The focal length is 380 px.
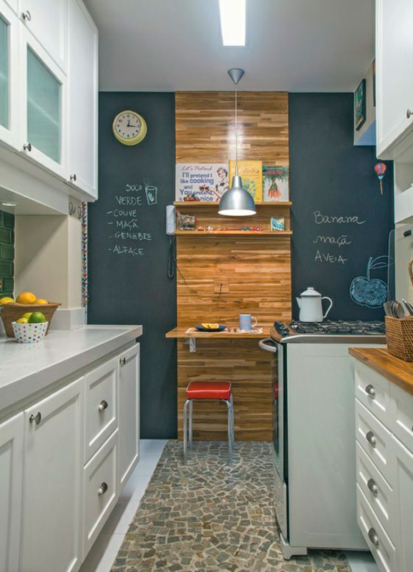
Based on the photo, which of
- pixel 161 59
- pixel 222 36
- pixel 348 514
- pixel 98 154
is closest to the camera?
pixel 348 514

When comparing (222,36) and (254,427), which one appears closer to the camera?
(222,36)

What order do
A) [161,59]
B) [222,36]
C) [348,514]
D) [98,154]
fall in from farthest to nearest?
[98,154]
[161,59]
[222,36]
[348,514]

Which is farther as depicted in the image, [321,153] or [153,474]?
[321,153]

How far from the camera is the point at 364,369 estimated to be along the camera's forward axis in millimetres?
1478

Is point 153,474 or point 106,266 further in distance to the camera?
point 106,266

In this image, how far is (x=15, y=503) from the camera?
0.95 metres

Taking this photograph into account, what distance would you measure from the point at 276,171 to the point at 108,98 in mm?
1492

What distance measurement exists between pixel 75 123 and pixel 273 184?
5.16 feet

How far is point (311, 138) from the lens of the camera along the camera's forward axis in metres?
3.06

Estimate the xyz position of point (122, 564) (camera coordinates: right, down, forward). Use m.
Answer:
(-0.36, 1.19, 1.61)

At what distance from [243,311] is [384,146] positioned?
1.61 metres

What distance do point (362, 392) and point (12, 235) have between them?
1966 mm

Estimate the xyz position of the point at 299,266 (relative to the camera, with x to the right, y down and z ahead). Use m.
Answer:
(0.75, -0.16, 3.04)

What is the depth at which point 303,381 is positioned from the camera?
1.68 metres

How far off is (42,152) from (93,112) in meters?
0.79

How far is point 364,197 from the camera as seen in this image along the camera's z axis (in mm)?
3037

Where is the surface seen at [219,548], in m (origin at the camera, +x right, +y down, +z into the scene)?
(0.06, 1.19, 1.71)

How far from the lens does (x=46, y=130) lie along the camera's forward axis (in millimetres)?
1744

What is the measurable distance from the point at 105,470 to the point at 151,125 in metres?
2.54

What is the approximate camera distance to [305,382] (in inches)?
66.1

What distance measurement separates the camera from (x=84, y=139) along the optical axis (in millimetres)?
2172

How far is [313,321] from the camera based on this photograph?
8.54 ft
